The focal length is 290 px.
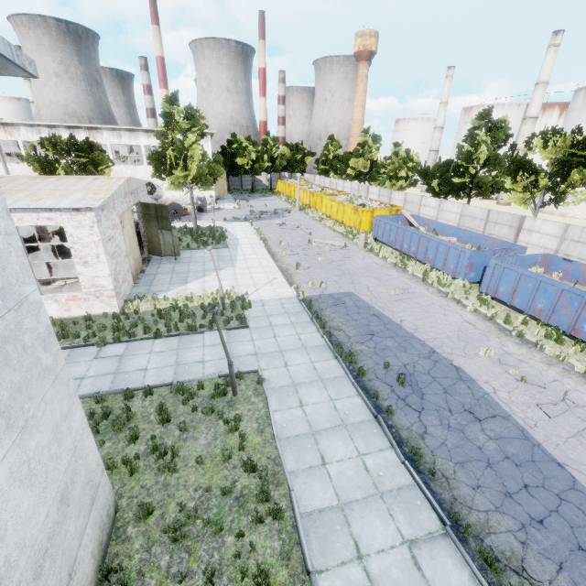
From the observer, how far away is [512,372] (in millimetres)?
10875

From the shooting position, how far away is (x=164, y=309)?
14031mm

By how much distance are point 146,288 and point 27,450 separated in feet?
46.7

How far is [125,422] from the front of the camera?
852 centimetres

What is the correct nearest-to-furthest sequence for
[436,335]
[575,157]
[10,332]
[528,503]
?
[10,332]
[528,503]
[436,335]
[575,157]

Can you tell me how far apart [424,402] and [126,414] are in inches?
363

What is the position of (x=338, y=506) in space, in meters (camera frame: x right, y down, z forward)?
(1.03, 4.84, 6.63)

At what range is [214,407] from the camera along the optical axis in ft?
29.2

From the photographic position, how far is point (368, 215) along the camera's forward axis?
30375mm

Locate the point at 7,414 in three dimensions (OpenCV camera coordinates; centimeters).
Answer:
(-337, 144, 347)

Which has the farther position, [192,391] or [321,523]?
[192,391]

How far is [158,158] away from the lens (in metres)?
24.8

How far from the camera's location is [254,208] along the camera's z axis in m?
43.7

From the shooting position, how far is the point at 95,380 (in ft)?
33.0

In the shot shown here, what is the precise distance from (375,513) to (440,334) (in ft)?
29.2

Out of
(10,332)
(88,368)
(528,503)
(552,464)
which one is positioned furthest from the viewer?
(88,368)

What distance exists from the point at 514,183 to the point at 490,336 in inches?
644

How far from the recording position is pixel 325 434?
8.35 metres

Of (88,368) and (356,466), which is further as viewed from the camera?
(88,368)

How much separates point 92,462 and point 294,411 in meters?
5.24

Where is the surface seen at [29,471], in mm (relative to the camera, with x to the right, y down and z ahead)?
(-3374, 2283, 3756)

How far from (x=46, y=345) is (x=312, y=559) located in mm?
6174

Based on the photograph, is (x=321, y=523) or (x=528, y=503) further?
(x=528, y=503)
